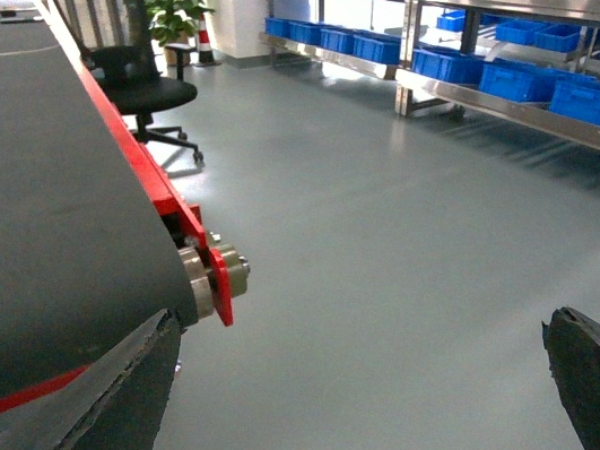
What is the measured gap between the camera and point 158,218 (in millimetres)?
566

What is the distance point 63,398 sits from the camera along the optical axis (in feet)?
0.24

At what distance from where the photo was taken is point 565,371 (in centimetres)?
9.2

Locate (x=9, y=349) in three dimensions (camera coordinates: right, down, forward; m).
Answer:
(-0.260, 0.112, 0.419)

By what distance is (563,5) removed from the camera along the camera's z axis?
206.5 centimetres

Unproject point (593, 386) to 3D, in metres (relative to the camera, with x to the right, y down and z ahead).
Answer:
(0.056, 0.031, 0.084)

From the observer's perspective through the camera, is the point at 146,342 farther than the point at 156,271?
No

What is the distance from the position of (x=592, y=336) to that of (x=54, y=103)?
1101 millimetres

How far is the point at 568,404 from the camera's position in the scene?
0.09m

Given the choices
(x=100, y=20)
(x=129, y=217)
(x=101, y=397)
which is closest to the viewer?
(x=101, y=397)

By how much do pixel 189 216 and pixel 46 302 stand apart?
0.19m

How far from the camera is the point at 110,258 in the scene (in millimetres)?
498

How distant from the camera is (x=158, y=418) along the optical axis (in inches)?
3.60

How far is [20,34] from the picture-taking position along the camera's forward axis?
5.623 ft

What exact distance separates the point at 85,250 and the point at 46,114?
1.817 feet

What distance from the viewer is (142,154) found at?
0.76 metres

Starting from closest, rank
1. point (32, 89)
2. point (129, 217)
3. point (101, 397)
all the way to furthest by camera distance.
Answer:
point (101, 397) < point (129, 217) < point (32, 89)

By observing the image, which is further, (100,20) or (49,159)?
(100,20)

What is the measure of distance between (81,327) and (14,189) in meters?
0.30

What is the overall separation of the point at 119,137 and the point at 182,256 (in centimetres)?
39.9

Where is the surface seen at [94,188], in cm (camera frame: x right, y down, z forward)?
(-28.4, -5.1, 64.1)

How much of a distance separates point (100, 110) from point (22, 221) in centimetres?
44.8
